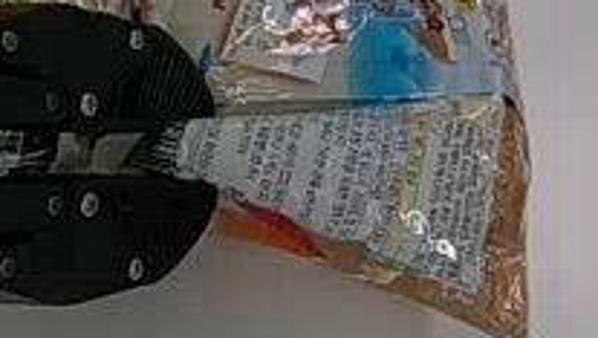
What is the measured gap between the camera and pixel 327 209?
185mm

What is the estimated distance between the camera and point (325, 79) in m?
0.20

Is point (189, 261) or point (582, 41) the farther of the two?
point (582, 41)

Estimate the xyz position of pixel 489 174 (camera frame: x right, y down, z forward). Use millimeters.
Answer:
(63, 2, 202)

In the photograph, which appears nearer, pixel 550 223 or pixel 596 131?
pixel 550 223

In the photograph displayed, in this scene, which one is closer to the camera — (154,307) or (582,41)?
(154,307)

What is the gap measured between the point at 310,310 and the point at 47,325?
0.249 ft

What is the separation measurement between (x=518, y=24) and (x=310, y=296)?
0.19 meters

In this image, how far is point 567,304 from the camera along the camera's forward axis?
0.24 meters

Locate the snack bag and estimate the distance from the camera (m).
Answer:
(365, 47), 0.209 m

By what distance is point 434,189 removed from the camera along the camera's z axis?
19.5cm

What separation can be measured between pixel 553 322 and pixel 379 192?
98 millimetres

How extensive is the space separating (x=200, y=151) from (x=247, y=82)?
1.07 inches

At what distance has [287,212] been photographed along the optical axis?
18.4cm

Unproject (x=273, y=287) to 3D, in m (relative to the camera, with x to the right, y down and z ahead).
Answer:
(-0.007, 0.039, 0.211)

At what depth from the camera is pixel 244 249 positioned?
215 millimetres

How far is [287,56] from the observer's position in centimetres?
20.6

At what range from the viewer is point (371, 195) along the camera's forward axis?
0.19 meters
